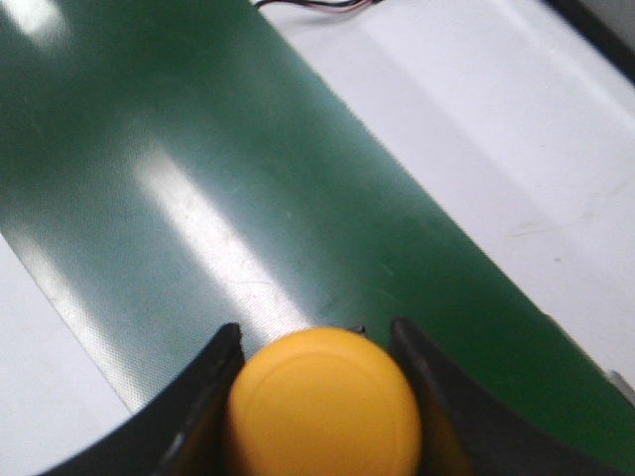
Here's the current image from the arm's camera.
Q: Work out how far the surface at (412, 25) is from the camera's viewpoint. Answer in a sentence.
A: In camera coordinates, the surface at (412, 25) has a depth of 31.3 cm.
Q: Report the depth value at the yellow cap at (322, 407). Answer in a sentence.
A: In this image, the depth of the yellow cap at (322, 407) is roughly 8.7 cm.
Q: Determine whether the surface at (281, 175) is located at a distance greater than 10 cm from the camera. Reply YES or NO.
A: YES.
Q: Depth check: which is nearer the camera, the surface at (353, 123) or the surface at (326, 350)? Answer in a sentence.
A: The surface at (353, 123) and the surface at (326, 350) differ in depth, and the closer of them is the surface at (326, 350).
